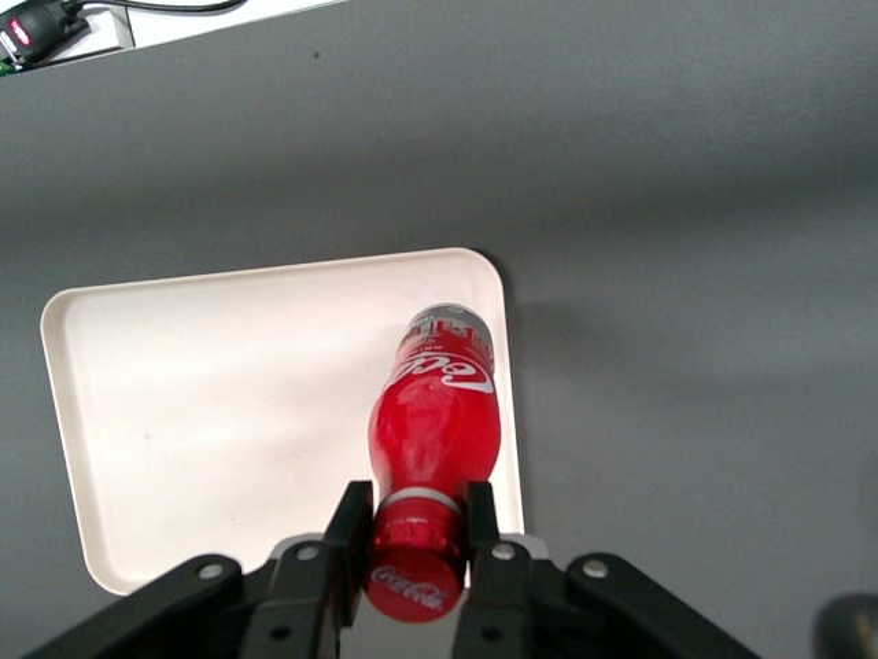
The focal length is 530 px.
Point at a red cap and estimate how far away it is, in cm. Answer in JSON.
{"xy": [412, 584], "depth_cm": 12.6}
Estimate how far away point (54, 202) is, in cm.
42.0
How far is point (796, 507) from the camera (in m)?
0.394
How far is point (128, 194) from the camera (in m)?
0.413
